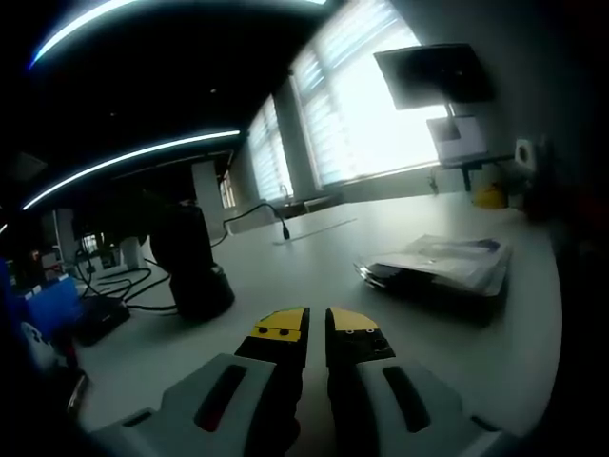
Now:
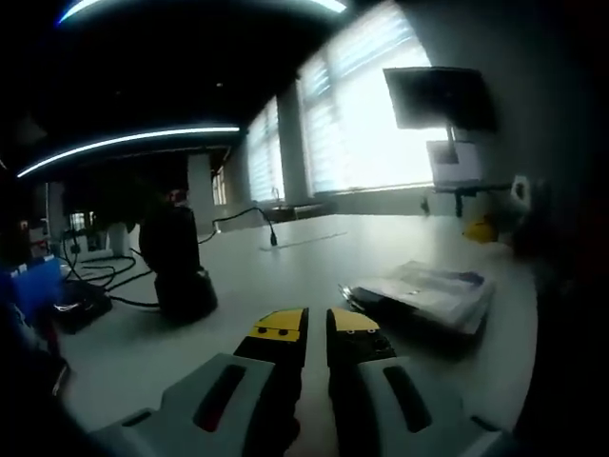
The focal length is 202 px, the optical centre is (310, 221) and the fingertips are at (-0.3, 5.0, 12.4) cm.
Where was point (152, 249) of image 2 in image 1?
[163, 252]
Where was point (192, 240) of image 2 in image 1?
[203, 238]
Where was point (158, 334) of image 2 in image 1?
[176, 336]
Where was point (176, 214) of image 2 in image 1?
[184, 214]
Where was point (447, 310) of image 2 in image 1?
[467, 275]
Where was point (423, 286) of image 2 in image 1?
[440, 255]
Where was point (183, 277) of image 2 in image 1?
[197, 275]
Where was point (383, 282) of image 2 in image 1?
[400, 256]
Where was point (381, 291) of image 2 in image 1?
[398, 264]
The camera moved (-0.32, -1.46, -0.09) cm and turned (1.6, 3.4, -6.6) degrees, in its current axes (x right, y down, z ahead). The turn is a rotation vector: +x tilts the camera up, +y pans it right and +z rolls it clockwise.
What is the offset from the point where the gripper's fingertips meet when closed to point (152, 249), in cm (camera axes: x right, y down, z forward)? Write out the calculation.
Same point in image 1: (163, 252)
Lens distortion: too large to triangulate
Estimated depth ≈ 17.7 cm
Right of the camera ≈ -18.0 cm
Down from the camera ≈ 3.2 cm
From the fingertips = (right, down, depth) − fingertips = (-18.0, 3.2, 17.7) − (-0.3, 5.0, 12.4) = (-17.7, -1.8, 5.3) cm
Between the fingers? no
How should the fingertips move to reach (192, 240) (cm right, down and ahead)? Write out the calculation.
Same point in image 1: (203, 238)
Lens distortion: too large to triangulate
Estimated depth ≈ 21.3 cm
Right of the camera ≈ -14.2 cm
Down from the camera ≈ 2.2 cm
From the fingertips = (right, down, depth) − fingertips = (-14.2, 2.2, 21.3) − (-0.3, 5.0, 12.4) = (-13.9, -2.8, 8.9) cm
Between the fingers? no
